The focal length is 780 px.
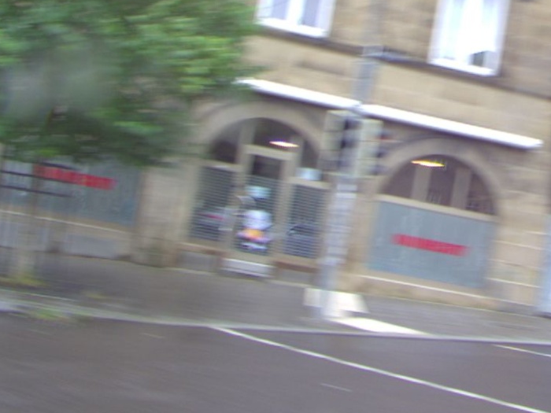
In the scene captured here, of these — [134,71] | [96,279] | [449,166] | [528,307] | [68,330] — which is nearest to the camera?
[68,330]

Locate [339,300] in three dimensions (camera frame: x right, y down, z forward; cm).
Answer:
(119, 166, 1429)

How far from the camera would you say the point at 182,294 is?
12.8 meters

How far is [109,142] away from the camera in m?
10.2

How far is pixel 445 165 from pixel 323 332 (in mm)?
8656

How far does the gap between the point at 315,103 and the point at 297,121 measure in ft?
1.65

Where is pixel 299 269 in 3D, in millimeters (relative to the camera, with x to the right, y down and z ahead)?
(513, 1205, 15669)

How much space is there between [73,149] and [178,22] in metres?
2.17

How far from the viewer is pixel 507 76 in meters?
15.6

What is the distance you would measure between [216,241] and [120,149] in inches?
242

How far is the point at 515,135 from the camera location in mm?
15466

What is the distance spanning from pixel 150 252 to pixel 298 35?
498 cm

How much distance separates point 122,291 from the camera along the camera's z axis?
12601 mm

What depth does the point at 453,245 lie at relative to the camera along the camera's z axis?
1579 cm

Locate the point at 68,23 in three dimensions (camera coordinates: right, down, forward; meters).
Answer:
(-2.18, -1.92, 9.32)

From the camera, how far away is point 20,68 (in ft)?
29.8

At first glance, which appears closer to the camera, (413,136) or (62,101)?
(62,101)

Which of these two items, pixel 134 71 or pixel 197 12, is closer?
pixel 134 71

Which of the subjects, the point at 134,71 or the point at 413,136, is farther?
the point at 413,136

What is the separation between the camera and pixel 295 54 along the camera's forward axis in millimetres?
15765

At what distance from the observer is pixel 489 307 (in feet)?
50.7

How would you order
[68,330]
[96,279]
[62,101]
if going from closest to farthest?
[68,330] → [62,101] → [96,279]

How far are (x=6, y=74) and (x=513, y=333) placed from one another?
8306 mm
